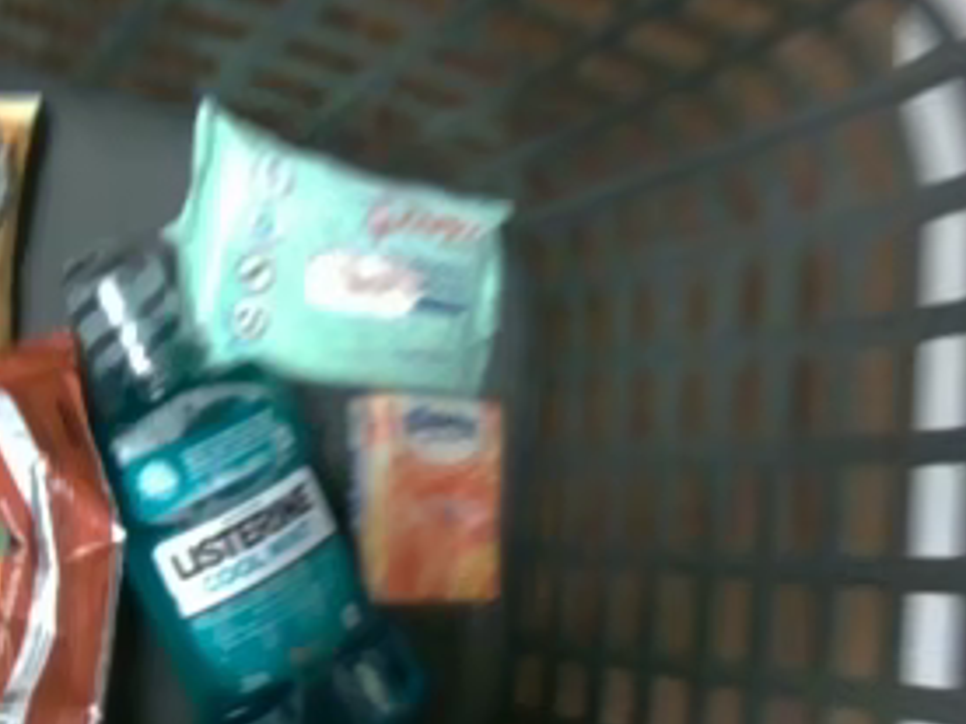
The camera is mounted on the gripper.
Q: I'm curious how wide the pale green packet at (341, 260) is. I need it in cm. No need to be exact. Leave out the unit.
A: 7
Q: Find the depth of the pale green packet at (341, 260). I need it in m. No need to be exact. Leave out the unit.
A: 0.39
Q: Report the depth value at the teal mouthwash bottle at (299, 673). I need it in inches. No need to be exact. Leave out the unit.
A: 15
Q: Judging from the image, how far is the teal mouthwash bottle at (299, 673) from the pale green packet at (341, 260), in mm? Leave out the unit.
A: 140
